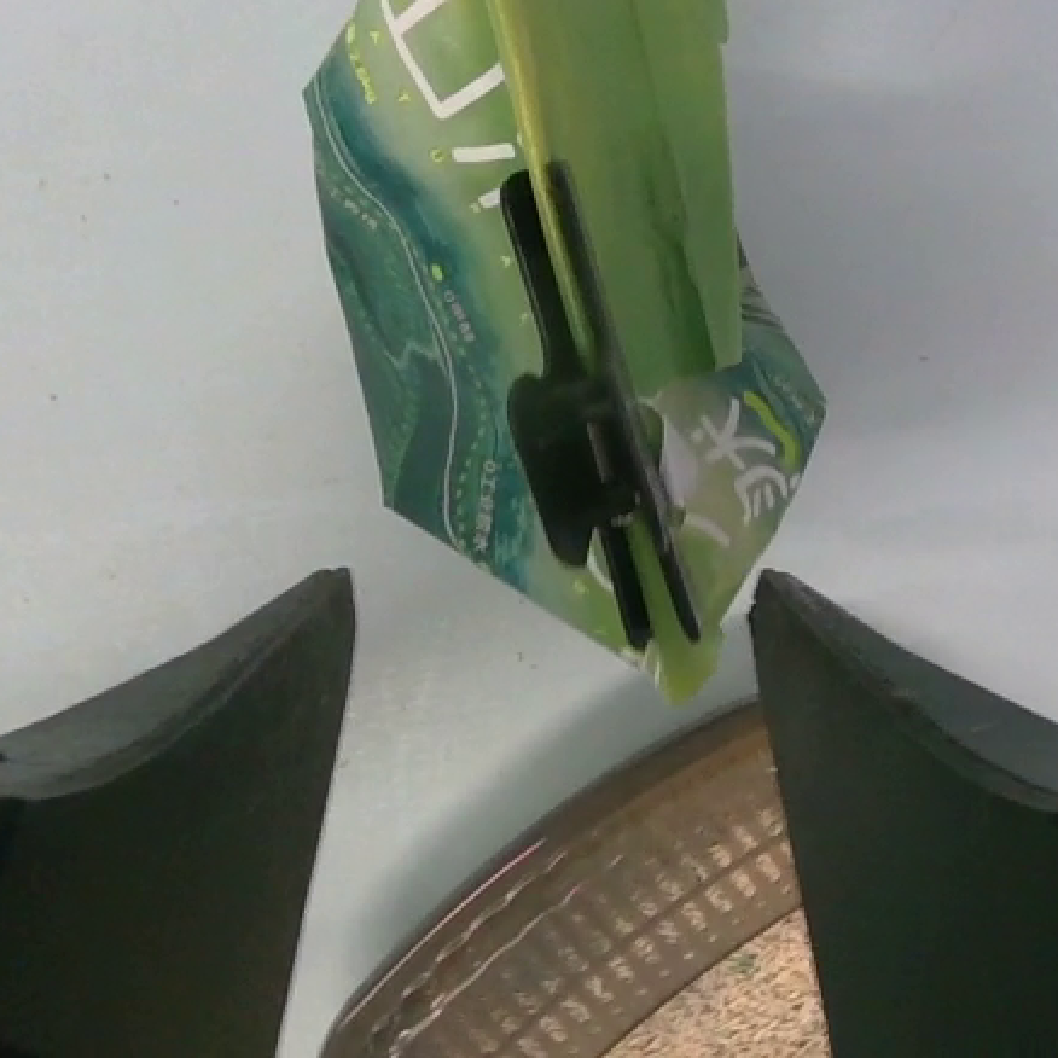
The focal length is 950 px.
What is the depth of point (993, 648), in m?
0.40
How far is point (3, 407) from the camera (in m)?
0.35
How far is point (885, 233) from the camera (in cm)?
38.2
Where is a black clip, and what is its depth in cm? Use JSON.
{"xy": [578, 419], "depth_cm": 17.1}
